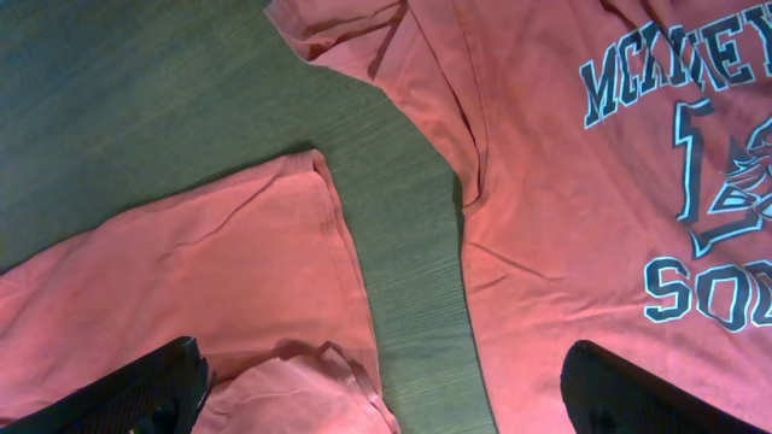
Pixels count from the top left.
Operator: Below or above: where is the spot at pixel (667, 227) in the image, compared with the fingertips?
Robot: above
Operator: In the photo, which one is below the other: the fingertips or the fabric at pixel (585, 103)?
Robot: the fingertips
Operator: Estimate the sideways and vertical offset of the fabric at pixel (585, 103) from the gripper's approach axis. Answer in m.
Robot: right: 0.137 / up: 0.031
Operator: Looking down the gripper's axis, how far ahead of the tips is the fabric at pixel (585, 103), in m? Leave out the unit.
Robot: 0.203
